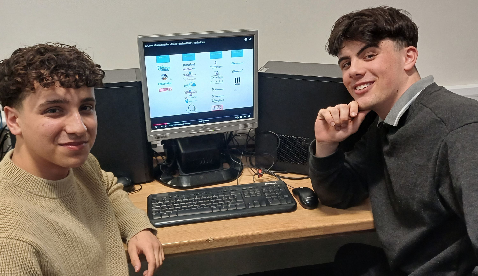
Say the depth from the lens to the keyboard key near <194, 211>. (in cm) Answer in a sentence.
The estimated depth of the keyboard key near <194, 211> from the camera is 146.5 centimeters.

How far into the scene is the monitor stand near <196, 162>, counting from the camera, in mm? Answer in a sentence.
The estimated depth of the monitor stand near <196, 162> from the camera is 1692 millimeters.

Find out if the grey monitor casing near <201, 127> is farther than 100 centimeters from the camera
yes

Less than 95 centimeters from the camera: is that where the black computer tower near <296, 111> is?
no

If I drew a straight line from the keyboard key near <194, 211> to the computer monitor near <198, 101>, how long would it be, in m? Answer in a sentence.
The real-world distance between the keyboard key near <194, 211> and the computer monitor near <198, 101> is approximately 0.375 meters.

